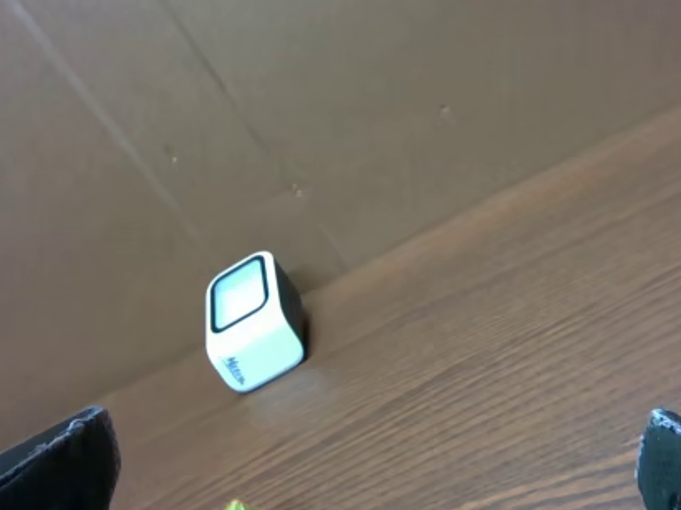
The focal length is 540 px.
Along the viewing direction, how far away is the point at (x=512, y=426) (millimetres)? 332 millimetres
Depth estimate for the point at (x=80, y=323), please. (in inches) 30.2 inches
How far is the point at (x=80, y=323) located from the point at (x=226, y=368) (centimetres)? 33.0 centimetres
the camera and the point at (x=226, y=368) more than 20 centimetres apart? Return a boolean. true
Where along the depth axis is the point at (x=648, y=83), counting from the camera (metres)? 0.540 metres
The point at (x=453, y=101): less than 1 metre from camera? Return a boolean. true
